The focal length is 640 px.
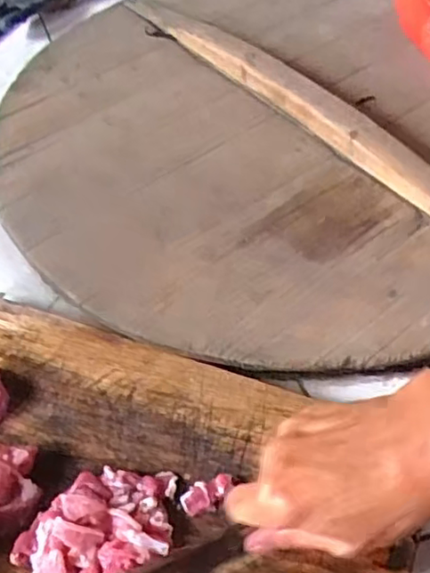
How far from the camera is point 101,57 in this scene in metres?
0.730

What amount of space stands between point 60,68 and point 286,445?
1.842ft

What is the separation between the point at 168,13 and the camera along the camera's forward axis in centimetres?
77.0

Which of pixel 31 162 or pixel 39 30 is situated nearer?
pixel 31 162

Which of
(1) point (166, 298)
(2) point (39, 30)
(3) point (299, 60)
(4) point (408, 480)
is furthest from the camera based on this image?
(2) point (39, 30)

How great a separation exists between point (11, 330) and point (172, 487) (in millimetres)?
191

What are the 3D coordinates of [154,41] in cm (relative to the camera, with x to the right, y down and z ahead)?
(-6.8, -27.2, 74.5)

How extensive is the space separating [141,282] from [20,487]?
0.601 ft

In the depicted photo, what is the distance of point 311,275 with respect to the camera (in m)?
0.523

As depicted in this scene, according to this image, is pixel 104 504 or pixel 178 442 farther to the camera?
pixel 178 442

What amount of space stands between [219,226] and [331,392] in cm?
17.1

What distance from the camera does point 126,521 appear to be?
1.288ft

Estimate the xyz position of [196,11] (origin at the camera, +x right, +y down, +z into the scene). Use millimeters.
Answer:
(-22, -321, 787)

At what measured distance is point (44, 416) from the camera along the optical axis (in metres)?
0.461

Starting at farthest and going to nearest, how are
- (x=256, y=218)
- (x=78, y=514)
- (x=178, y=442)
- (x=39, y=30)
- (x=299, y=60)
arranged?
(x=39, y=30)
(x=299, y=60)
(x=256, y=218)
(x=178, y=442)
(x=78, y=514)

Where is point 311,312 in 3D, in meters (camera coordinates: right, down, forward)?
(0.074, 0.021, 0.498)

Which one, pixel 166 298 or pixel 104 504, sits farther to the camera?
pixel 166 298

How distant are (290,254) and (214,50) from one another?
0.272 meters

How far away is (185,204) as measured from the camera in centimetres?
57.2

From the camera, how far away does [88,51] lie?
73.7 cm

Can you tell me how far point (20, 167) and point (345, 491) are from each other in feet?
1.511

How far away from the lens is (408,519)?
26.7cm

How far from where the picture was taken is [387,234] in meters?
0.546
